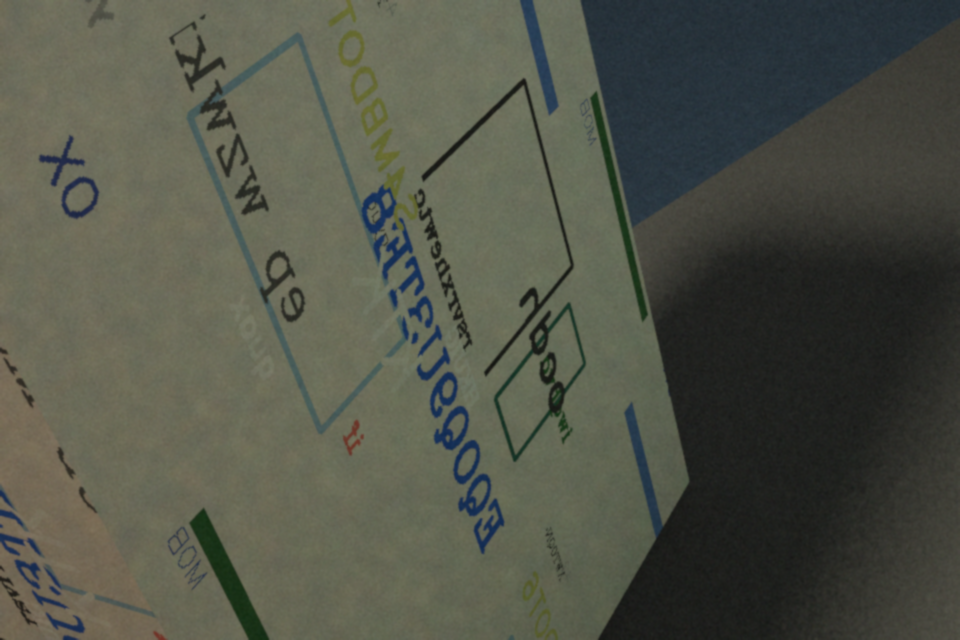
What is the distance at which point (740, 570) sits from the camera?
1.084 feet

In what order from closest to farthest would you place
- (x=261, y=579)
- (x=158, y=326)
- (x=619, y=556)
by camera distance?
1. (x=158, y=326)
2. (x=261, y=579)
3. (x=619, y=556)

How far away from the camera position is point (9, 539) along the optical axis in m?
0.21

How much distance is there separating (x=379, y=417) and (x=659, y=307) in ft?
0.72

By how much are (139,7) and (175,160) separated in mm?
23

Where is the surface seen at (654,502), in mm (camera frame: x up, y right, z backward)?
(-49, 47, -344)

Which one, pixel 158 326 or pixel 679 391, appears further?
pixel 679 391

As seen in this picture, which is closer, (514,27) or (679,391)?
(514,27)

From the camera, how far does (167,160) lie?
189 mm

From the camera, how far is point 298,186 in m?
0.21

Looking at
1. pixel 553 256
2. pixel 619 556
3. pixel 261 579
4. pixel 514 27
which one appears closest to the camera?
pixel 261 579

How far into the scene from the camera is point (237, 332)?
205 millimetres

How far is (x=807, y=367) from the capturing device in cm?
39.3

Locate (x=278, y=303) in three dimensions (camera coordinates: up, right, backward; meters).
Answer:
(0.003, -0.034, -0.212)

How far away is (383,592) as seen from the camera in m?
0.24

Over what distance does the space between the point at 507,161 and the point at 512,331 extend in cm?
3.7

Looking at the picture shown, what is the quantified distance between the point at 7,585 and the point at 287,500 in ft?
0.17

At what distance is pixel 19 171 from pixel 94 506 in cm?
4.9

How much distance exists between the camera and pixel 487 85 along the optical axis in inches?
10.20

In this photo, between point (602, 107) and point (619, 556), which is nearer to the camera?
point (602, 107)

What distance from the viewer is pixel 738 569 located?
13.03 inches

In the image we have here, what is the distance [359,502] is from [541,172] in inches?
3.43

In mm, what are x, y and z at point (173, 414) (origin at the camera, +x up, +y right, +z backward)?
(-14, -47, -195)
